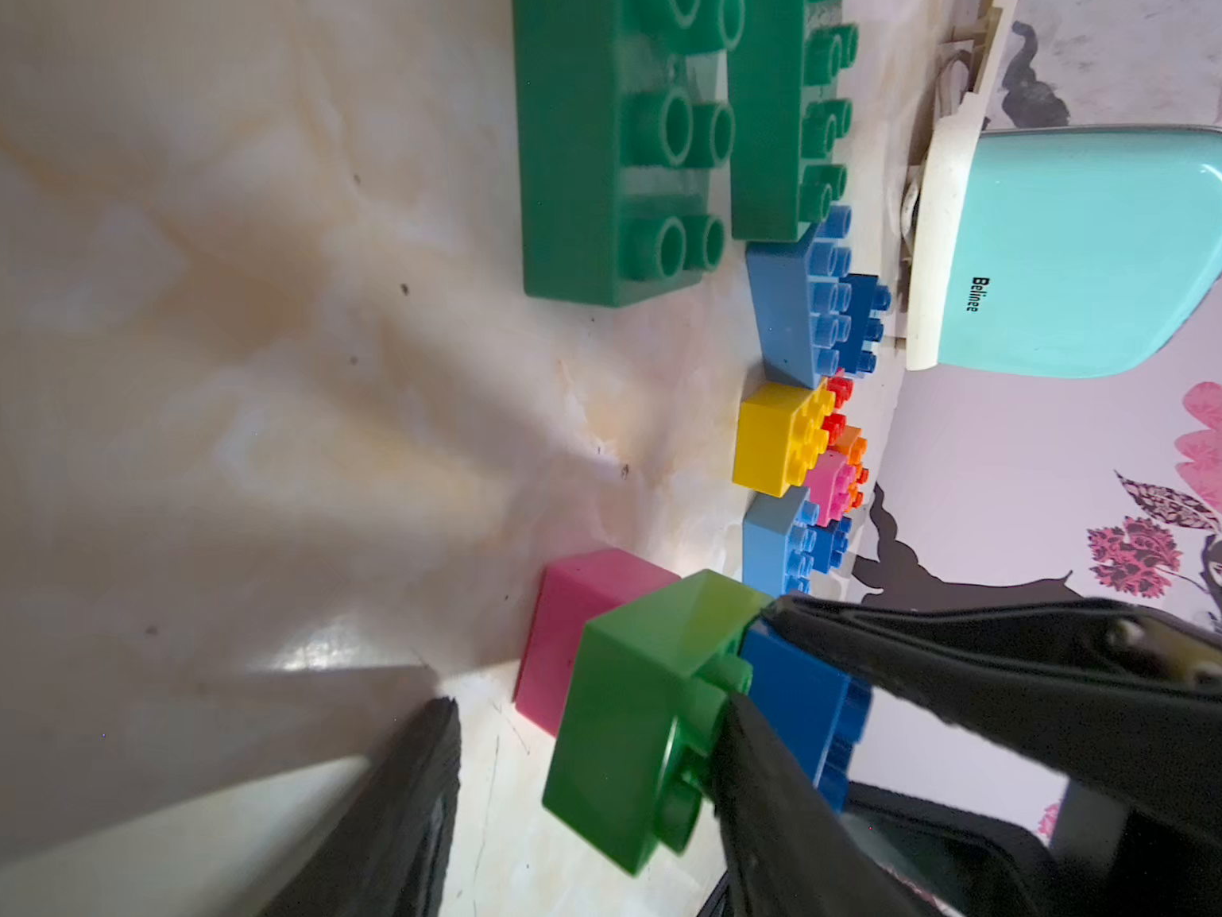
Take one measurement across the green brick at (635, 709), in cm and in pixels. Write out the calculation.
Real size ≈ 2.4 cm
Edge pixels: (571, 684), (715, 740)
Size in the image = sqrt((715 - 571)^2 + (740 - 684)^2) = 155 px
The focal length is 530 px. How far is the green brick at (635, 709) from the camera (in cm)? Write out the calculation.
Distance = focal length * real size / size in the image = 530 * 2.4 / 155 = 8.2 cm
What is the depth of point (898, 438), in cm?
73.3
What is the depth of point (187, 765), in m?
0.06
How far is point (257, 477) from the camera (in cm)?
6.0
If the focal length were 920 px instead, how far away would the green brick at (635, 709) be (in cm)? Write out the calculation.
Distance = focal length * real size / size in the image = 920 * 2.4 / 155 = 14.2 cm
